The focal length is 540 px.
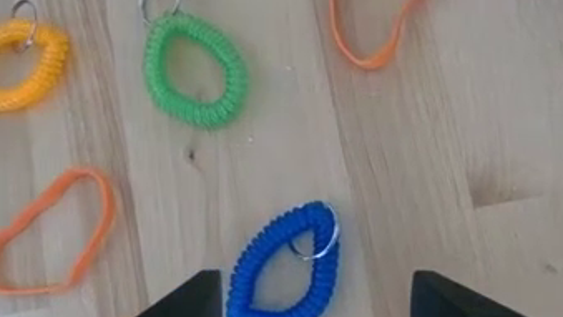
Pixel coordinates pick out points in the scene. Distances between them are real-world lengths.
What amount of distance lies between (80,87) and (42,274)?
0.087 metres

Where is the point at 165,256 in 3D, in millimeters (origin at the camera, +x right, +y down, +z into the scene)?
(-50, 42, 231)

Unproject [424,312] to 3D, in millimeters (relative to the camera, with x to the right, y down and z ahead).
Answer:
(26, 29, 98)

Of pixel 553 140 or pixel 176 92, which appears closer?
pixel 553 140

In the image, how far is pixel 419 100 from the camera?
0.227 m

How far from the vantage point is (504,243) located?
211mm

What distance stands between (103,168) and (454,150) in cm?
15.2

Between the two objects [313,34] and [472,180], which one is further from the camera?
[313,34]

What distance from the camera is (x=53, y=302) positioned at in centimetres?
23.5

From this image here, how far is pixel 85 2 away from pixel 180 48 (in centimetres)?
5.4

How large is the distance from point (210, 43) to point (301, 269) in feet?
0.345

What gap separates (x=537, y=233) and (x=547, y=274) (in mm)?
16

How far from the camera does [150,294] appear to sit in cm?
22.8

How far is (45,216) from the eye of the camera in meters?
0.243

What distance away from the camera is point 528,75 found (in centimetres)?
22.2

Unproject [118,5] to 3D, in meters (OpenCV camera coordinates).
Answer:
(-0.076, -0.071, 0.256)

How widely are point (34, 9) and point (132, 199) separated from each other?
4.22 inches

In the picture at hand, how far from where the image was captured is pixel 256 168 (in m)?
0.232

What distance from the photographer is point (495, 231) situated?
0.696 feet

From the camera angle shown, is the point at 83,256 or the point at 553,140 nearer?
the point at 553,140

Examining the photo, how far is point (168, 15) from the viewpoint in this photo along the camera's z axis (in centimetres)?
24.8
